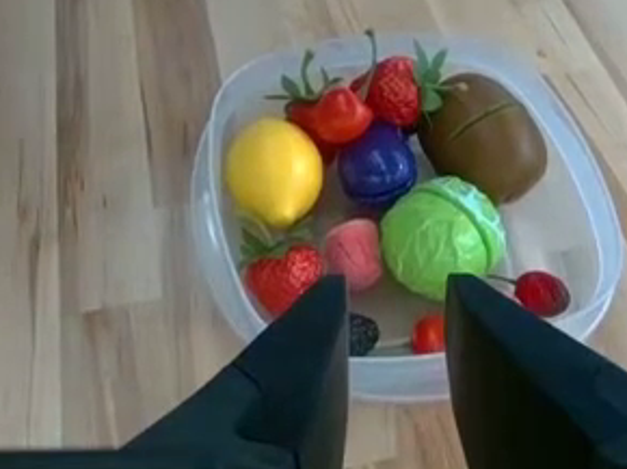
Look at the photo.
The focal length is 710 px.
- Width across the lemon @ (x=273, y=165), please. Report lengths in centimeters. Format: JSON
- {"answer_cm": 4.7}
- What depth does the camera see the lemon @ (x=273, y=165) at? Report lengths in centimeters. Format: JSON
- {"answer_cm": 30.4}
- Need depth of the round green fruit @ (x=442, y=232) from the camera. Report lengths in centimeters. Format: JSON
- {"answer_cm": 28.9}
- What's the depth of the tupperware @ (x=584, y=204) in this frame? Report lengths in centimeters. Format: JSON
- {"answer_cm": 35.6}
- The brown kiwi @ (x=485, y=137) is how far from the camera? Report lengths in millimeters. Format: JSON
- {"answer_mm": 311}
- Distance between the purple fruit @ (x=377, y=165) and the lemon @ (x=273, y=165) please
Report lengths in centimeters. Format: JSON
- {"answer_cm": 4.6}
